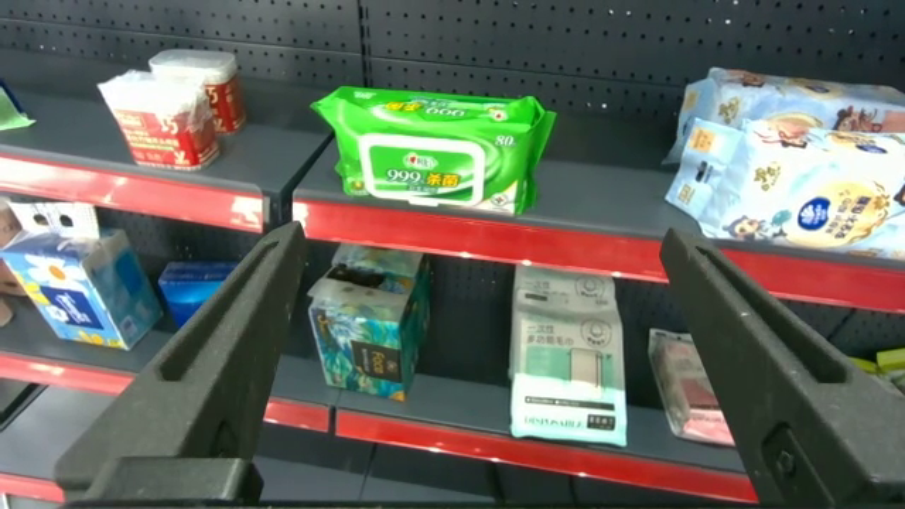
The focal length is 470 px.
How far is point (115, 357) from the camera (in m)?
0.737
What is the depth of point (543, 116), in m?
0.415
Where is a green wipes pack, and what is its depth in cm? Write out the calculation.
Location: (430, 149)
Opposite edges: (337, 145), (541, 156)
Span in pixels = sqrt((541 - 337)**2 + (156 - 145)**2) = 204 px
Real span ~ 18.9 cm
Distance from the camera = focal length * real span / span in pixels = 470 * 18.9 / 204 = 43.5 cm
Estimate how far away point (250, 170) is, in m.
0.490
